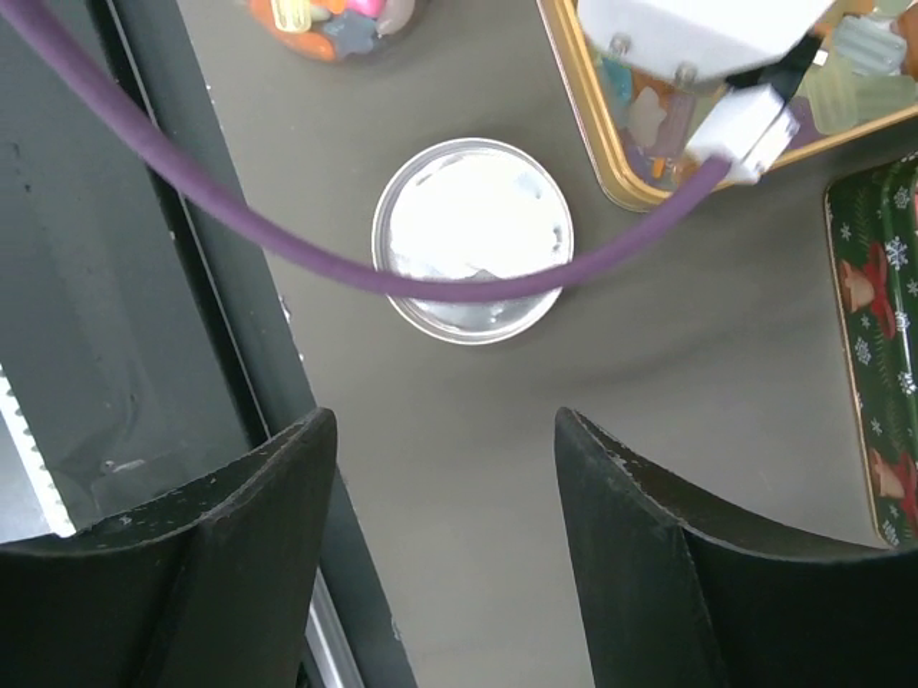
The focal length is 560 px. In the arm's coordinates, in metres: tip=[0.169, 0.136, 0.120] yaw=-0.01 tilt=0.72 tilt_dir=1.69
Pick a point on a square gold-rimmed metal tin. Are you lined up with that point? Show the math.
Square gold-rimmed metal tin: pixel (623, 185)
Spot straight below the gripper: (474, 354)
Error right in the picture ≈ 0.058 m
Error up in the picture ≈ 0.073 m
Picture right, in the arm's axes = (cos(yaw), sin(yaw)) = (cos(-0.01), sin(-0.01)) = (1.000, -0.010)
Picture up, in the arm's axes = (-sin(yaw), cos(yaw)) = (0.010, 1.000)
Move = error right · picture right + error up · picture up = 0.058 · (1.000, -0.010) + 0.073 · (0.010, 1.000) = (0.059, 0.072) m
Target = tip + move = (0.169, 0.136) + (0.059, 0.072) = (0.228, 0.208) m
Length of the move = √(0.059² + 0.072²) = 0.093 m
Lined up (within 0.02 m)? 0.093 ≥ 0.02, so no
